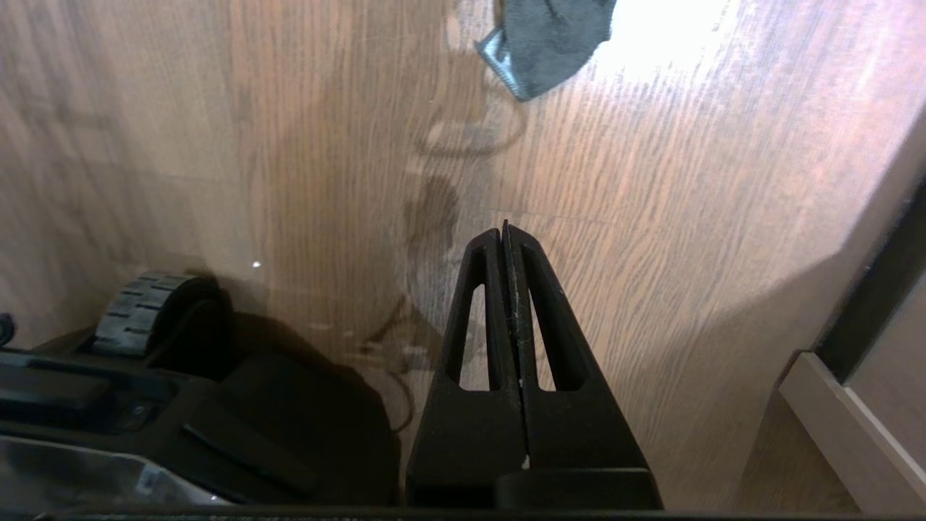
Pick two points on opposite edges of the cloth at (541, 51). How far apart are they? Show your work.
Real size ~ 9.6 cm
Endpoints: (477, 51), (595, 51)
Apparent size = 595 - 477 = 118 px
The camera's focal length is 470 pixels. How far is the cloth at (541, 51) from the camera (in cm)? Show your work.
Distance = focal length * real size / apparent size = 470 * 9.6 / 118 = 38.2 cm
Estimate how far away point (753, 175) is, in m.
0.43
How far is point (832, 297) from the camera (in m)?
0.48
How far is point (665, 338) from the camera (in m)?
0.53
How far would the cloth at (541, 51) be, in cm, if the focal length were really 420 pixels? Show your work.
Distance = focal length * real size / apparent size = 420 * 9.6 / 118 = 34.2 cm
